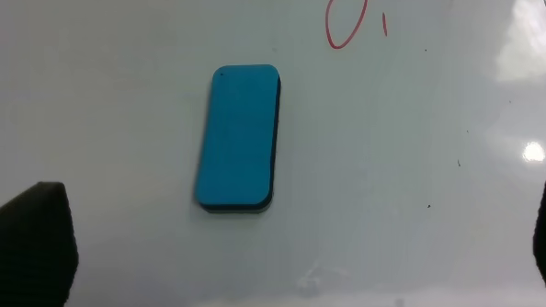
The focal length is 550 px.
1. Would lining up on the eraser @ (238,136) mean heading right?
No.
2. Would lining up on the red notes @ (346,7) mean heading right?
Yes.
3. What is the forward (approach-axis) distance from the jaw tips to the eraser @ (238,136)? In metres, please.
0.253 metres in the pointing direction.
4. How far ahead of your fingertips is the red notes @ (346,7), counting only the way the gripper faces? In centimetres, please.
The red notes @ (346,7): 35.5 centimetres.
